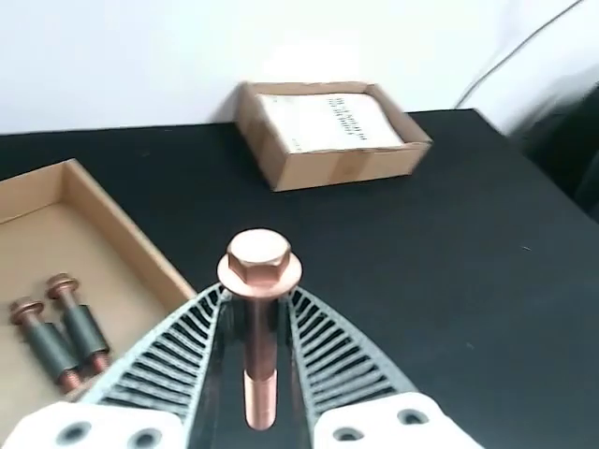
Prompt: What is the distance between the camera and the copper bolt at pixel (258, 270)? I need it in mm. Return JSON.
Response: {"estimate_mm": 111}

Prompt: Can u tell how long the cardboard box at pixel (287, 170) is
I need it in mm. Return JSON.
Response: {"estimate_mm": 245}

